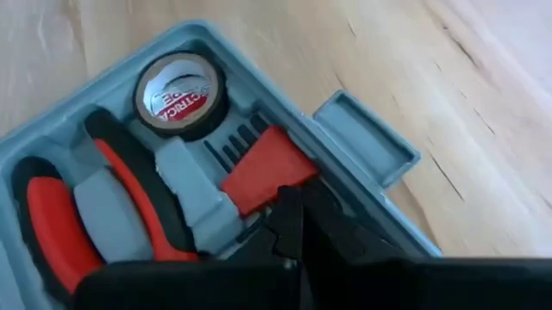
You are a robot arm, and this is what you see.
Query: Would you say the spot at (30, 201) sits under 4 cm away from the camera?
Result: no
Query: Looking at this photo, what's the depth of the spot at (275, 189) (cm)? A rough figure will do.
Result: I'd say 10 cm.
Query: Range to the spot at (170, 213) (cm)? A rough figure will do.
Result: 10 cm or so.
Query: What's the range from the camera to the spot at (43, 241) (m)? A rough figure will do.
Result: The spot at (43, 241) sits about 0.10 m away.
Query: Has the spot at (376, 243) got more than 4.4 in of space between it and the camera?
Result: no
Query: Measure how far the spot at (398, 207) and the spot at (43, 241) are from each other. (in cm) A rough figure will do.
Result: Just about 13 cm.
